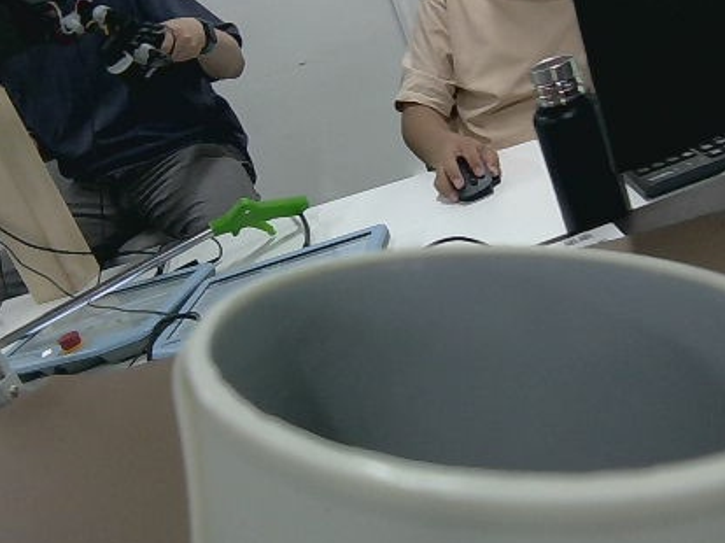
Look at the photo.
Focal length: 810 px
Operator: Tell me how far into the scene point x=412, y=198 sits, measured from the camera. (Unit: cm) Round it. Number only.
Robot: 129
Operator: Is a black bottle in the frame? Reply YES or NO.
Robot: YES
Operator: Depth reading at the beige-shirted operator? (Unit: cm) Round it. Number only.
Robot: 146
Operator: What's the length of the vector from point x=573, y=449 to point x=489, y=508? (Unit: cm) Round it. Number only.
Robot: 7
